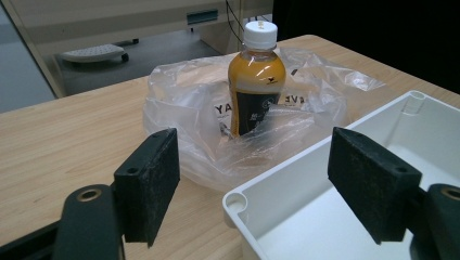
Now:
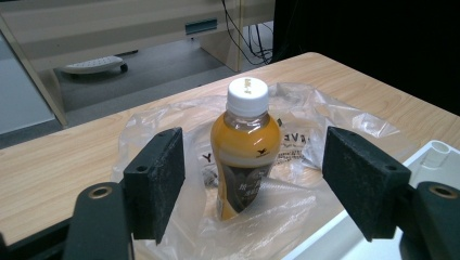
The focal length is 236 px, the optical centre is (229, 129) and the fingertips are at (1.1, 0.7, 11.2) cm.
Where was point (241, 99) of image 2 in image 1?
[256, 32]
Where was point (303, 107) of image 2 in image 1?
[302, 72]
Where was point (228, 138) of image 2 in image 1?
[243, 69]
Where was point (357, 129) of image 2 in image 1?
[349, 84]
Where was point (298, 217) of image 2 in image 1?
[300, 131]
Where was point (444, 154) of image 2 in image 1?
[420, 100]
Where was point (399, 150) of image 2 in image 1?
[384, 100]
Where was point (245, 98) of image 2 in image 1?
[260, 31]
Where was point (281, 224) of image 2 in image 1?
[286, 137]
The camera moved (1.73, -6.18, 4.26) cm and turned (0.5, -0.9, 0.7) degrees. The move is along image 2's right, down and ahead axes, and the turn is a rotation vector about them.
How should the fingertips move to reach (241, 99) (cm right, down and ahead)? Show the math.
In image 1: (256, 32)
Lens distortion: small
Without the rotation = (256, 32) rotated by (-0.5, 0.9, -0.7) degrees = (258, 34)
Shift in y = 34 - 99 = -65 px
Pixels from centre = 34 - 129 = -95 px
Depth = (focal length * move down - pixels from centre * move ahead) / shift = (236 * (-6.18) - (-95) * 4.26) / (-65) = (-1458.48 - (-404.7)) / (-65) = -1053.78 / (-65) = 16.2 cm
Right of the camera = (x - centre x) * depth / focal length = (241 - 229) * 16.2 / 236 = 0.8 cm
Down from the camera = (y - centre y) * depth / focal length = (99 - 129) * 16.2 / 236 = -2.1 cm
From the fingertips = (right, down, depth) - fingertips = (0.8, -2.1, 16.2) - (1.1, 0.7, 11.2) = (-0.3, -2.8, 5.0) cm
Between the fingers? no
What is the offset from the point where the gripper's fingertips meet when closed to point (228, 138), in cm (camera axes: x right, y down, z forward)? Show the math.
In image 1: (243, 69)
Lens distortion: small
Without the rotation = (243, 69) rotated by (-0.5, 0.9, -0.7) degrees = (246, 71)
Shift in y = 71 - 138 = -67 px
Pixels from centre = 71 - 129 = -58 px
Depth = (focal length * move down - pixels from centre * move ahead) / shift = (236 * (-6.18) - (-58) * 4.26) / (-67) = (-1458.48 - (-247.08)) / (-67) = -1211.4 / (-67) = 18.1 cm
Right of the camera = (x - centre x) * depth / focal length = (228 - 229) * 18.1 / 236 = -0.1 cm
Down from the camera = (y - centre y) * depth / focal length = (138 - 129) * 18.1 / 236 = 0.7 cm
From the fingertips = (right, down, depth) - fingertips = (-0.1, 0.7, 18.1) - (1.1, 0.7, 11.2) = (-1.2, 0.0, 6.9) cm
Between the fingers? no
